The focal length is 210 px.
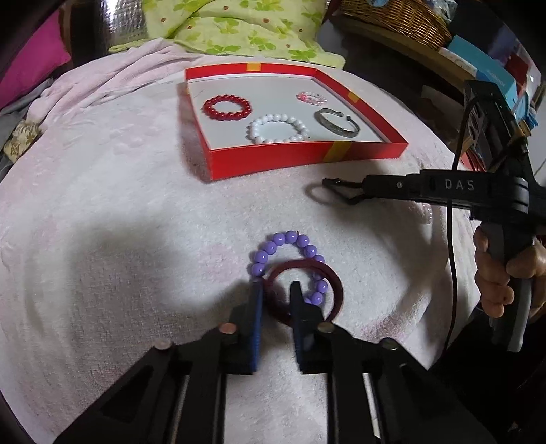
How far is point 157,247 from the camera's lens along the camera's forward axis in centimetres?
13.2

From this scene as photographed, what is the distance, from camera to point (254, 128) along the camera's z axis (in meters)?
0.199

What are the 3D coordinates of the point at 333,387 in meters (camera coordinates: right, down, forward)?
(0.019, 0.047, 0.050)

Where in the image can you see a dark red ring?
(332, 277)

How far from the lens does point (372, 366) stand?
0.200ft

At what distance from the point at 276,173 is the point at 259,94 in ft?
0.556

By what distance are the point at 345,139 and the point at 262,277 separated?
0.670 feet

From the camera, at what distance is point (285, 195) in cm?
17.6

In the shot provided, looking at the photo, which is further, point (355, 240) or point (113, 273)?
point (355, 240)

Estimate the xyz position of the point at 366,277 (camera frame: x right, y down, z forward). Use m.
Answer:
(0.074, 0.034, 0.152)

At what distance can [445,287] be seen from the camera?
0.163 m

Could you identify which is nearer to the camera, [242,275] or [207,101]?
[242,275]

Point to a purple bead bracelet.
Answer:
(273, 247)

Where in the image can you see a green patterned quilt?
(238,27)

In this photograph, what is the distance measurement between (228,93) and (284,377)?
334 millimetres

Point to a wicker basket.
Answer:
[396, 20]

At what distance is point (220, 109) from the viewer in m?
0.223

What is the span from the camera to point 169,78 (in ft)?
1.058

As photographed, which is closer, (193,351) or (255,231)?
(193,351)

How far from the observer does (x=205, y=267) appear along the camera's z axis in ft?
0.435

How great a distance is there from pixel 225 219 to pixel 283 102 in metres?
0.210
